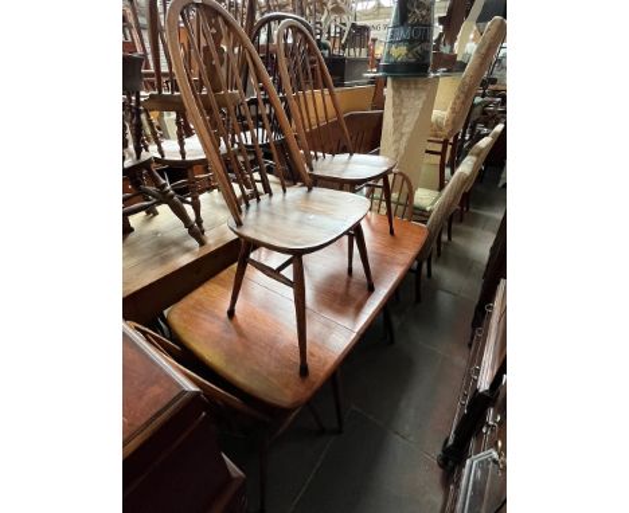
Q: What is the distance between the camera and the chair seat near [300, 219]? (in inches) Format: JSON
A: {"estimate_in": 44.1}
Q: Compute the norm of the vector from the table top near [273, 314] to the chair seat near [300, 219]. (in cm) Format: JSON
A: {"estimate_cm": 36.1}
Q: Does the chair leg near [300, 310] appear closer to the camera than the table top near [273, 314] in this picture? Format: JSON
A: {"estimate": true}
